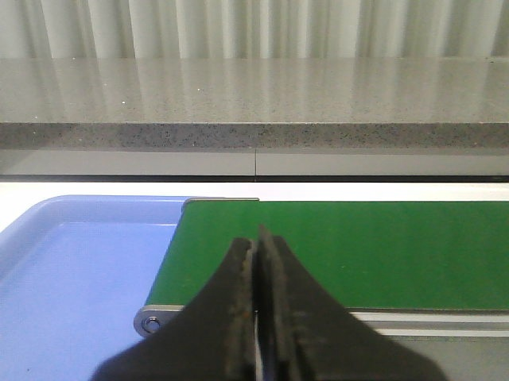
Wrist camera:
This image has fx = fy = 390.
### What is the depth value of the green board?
Approximately 31.9 centimetres.

